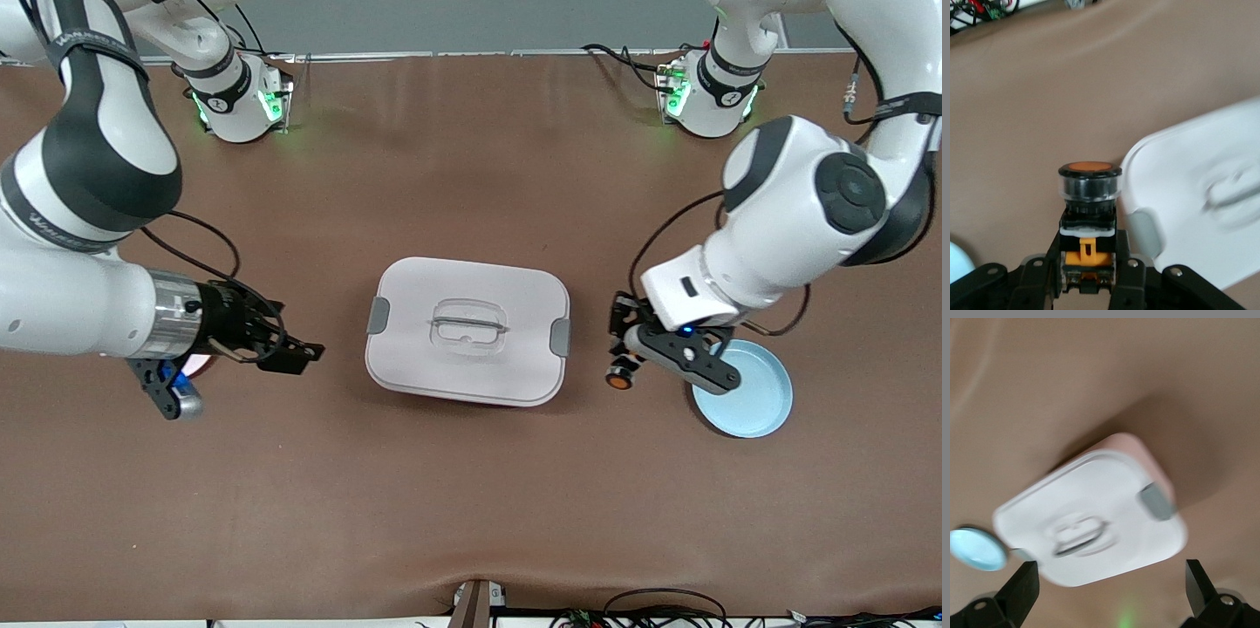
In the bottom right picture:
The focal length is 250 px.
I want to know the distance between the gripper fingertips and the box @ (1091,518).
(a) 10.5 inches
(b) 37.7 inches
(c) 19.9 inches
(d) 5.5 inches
a
